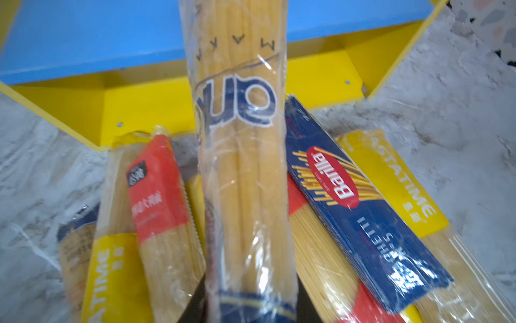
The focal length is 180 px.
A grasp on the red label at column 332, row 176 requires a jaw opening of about 3.2 centimetres.
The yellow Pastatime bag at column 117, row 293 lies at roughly 19.0 centimetres from the camera.
